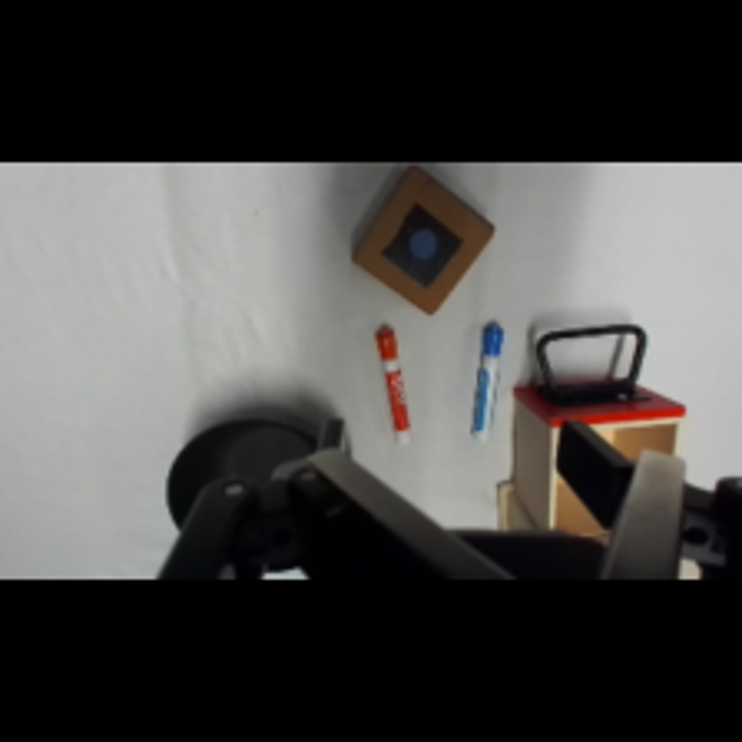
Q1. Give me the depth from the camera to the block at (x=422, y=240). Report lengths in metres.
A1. 0.341

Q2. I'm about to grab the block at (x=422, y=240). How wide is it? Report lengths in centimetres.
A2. 8.9

